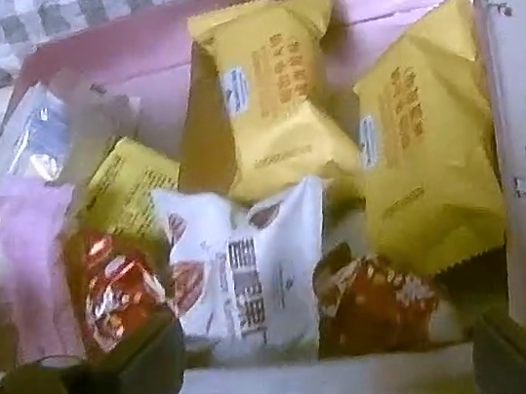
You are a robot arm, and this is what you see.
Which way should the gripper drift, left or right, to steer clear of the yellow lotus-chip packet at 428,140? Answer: left
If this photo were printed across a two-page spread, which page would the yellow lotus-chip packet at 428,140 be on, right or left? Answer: right
